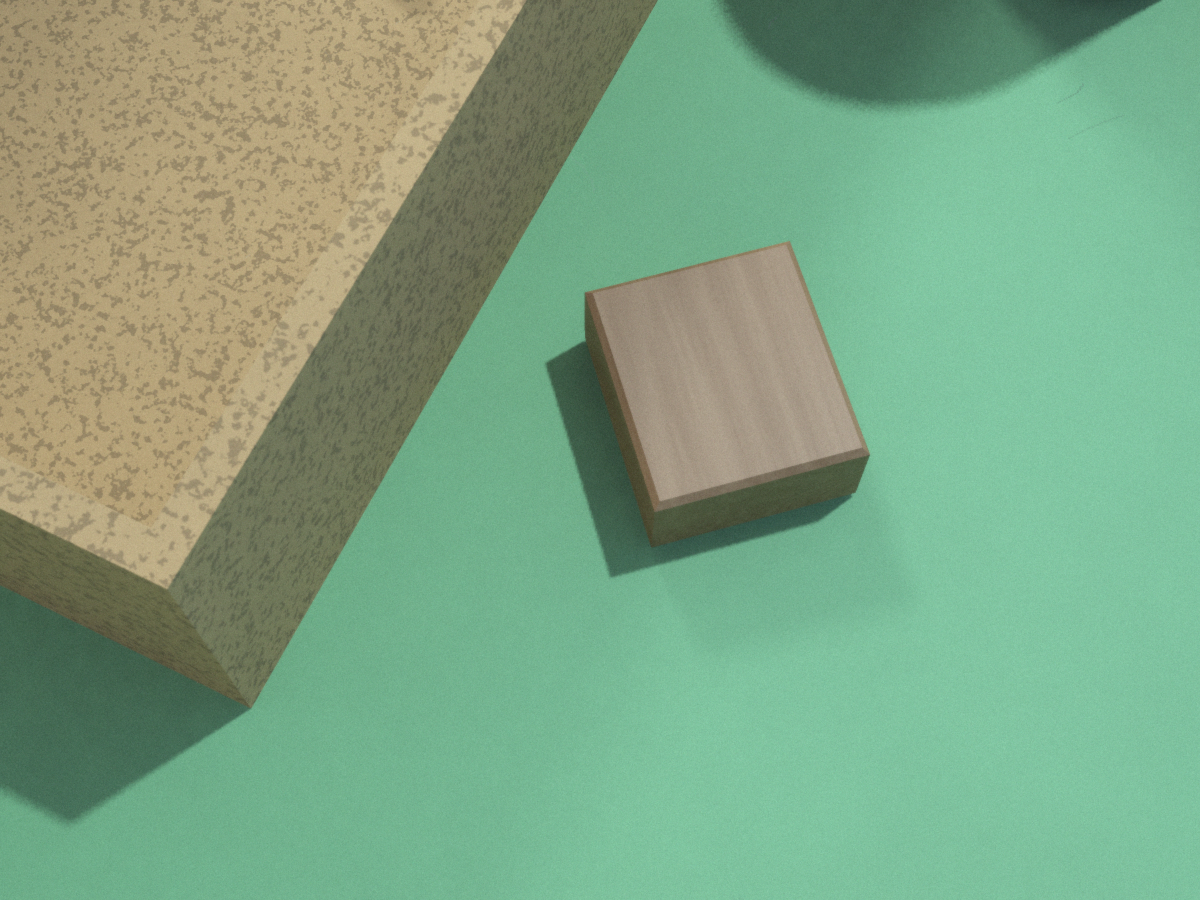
- How far apart are the point at (307, 216) and the block at (723, 393) in real space, point to point in inches? Reply in plain English.
- Around 4.2 inches.
- need distance the point at (893, 654) to the point at (481, 173)
I need it in inches. Reply in plain English.
- Straight line: 5.0 inches.
- Length of the straight line joining the point at (789, 267) and the point at (509, 314) in inches? Reply in plain English.
- approx 2.5 inches
- How far away from the viewer does the point at (481, 173) sit in inches? Reply in plain English.
- 13.4 inches.
- Check whether the distance from the camera to the block at (723, 393) is below 6 inches. Yes or no?
- no
